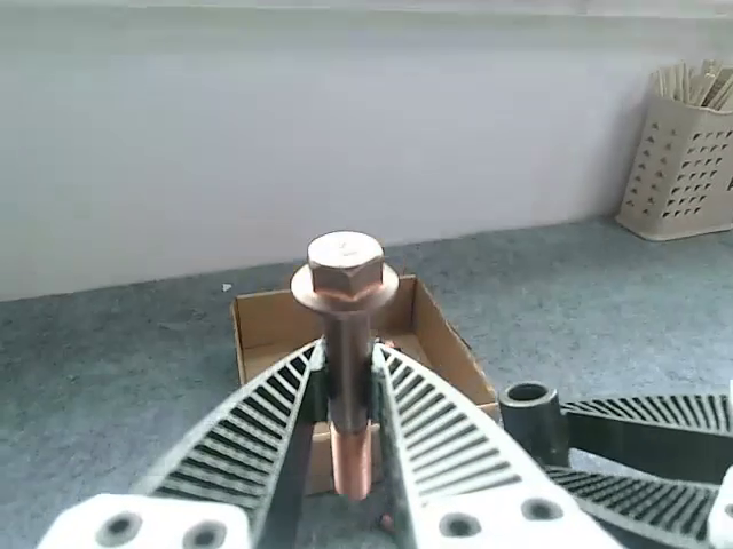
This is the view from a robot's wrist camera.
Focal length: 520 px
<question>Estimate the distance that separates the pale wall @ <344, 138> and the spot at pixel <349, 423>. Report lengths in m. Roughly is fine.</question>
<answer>About 0.41 m.</answer>
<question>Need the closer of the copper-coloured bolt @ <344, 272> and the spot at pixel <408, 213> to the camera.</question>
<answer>The copper-coloured bolt @ <344, 272>.</answer>
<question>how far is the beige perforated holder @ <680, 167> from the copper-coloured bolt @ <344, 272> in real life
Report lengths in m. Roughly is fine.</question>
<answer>About 0.61 m.</answer>
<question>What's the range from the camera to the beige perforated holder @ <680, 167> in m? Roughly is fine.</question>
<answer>About 0.58 m.</answer>
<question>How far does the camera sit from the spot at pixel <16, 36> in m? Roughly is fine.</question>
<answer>About 0.37 m.</answer>
